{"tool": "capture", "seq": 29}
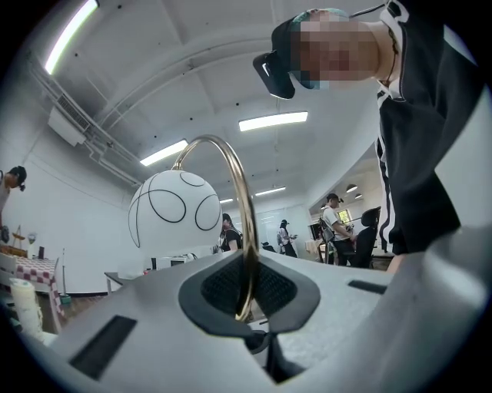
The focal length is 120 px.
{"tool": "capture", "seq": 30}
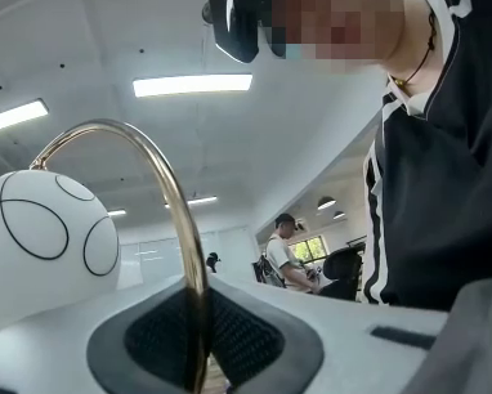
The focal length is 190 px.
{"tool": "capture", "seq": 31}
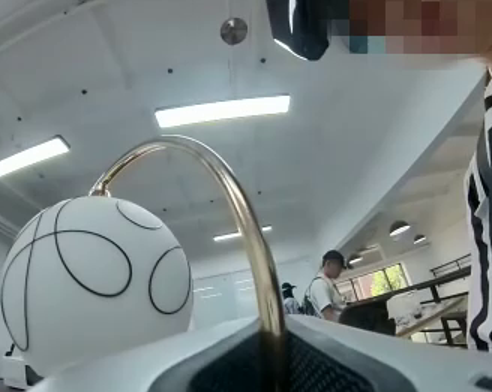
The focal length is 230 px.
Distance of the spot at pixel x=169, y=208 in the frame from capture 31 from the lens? Roughly 4.82 m from the viewpoint.
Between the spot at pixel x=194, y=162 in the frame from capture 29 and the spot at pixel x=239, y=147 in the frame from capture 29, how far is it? ~1.54 m
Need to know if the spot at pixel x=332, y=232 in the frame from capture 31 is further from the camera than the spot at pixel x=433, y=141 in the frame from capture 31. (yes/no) Yes
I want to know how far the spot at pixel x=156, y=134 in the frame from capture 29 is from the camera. Maybe 2.19 m.
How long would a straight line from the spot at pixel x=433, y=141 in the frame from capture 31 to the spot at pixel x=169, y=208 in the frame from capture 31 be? Looks like 4.69 m.
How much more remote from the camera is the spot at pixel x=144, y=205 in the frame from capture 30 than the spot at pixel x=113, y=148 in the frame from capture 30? The spot at pixel x=144, y=205 in the frame from capture 30 is farther by 2.01 m.
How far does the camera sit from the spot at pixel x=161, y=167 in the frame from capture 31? The spot at pixel x=161, y=167 in the frame from capture 31 sits about 3.67 m away.
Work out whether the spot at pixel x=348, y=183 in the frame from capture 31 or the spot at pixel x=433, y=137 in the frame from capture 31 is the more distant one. My answer is the spot at pixel x=348, y=183 in the frame from capture 31.
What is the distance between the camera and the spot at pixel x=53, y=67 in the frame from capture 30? About 1.32 m.
